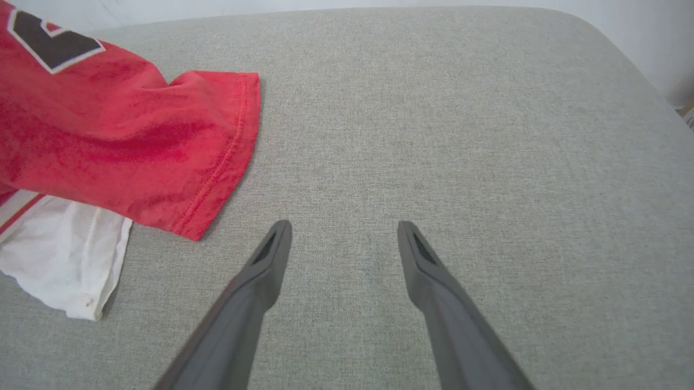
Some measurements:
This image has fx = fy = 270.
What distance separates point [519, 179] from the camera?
19.7 cm
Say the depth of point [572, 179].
19.6 cm
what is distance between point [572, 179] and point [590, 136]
5.5 cm
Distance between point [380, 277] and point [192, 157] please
15.8 cm
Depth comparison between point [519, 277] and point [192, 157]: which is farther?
Point [192, 157]
